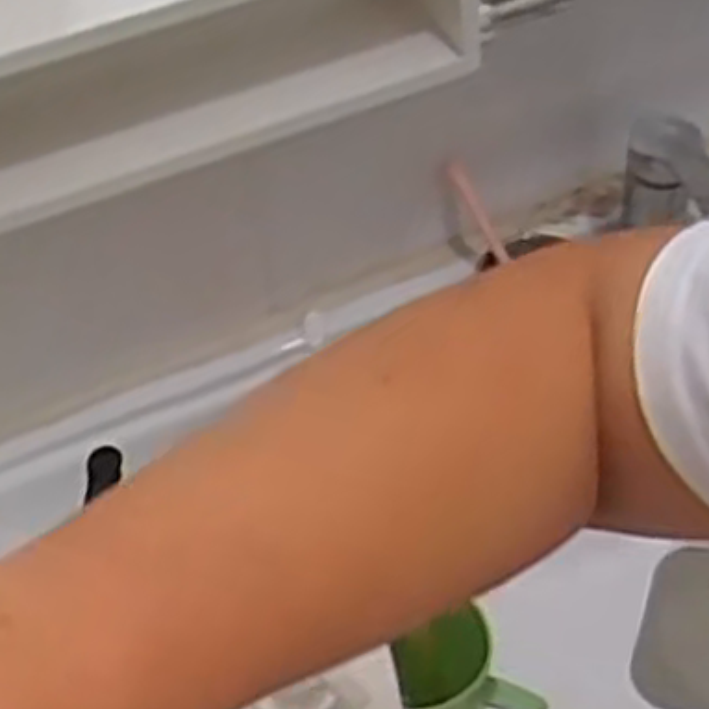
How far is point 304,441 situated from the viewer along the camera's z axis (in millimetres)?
336

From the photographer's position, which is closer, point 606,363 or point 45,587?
point 45,587

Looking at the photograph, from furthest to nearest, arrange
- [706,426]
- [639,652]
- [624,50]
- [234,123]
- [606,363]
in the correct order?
1. [639,652]
2. [624,50]
3. [234,123]
4. [606,363]
5. [706,426]

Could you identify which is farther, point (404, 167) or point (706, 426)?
point (404, 167)

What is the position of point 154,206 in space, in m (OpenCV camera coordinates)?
(-0.122, -0.091, 0.783)

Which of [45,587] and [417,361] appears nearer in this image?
[45,587]

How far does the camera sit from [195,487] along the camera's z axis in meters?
0.32

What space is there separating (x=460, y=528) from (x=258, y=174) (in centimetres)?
45.8

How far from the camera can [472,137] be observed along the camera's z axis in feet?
2.71

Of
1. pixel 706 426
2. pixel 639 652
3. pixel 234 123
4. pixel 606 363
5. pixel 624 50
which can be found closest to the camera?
pixel 706 426

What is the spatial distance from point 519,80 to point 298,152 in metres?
0.14

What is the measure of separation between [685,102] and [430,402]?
0.64 m

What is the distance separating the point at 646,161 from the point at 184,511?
1.891 feet

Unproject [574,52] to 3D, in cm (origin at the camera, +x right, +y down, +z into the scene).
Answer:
(13.4, -18.4, 77.0)

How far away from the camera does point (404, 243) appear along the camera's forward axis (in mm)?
887

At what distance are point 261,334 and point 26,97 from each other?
260 millimetres

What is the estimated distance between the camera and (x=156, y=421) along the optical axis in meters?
0.87

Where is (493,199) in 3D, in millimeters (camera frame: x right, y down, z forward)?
(100, -112, 917)

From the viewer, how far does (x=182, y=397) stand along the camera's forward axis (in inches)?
34.55

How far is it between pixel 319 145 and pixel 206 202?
0.262ft

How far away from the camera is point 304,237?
85.1 cm

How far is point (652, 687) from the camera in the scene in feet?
3.02

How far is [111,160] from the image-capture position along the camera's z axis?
0.64 m
